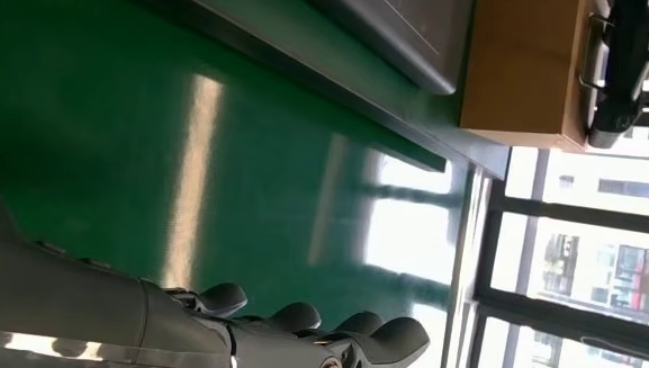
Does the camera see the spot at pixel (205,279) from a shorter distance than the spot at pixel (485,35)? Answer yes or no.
Yes
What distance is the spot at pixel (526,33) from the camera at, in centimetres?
49.7 cm
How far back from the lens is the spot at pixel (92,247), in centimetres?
25.5 cm
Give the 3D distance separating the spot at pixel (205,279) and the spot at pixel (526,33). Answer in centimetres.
39.6 cm
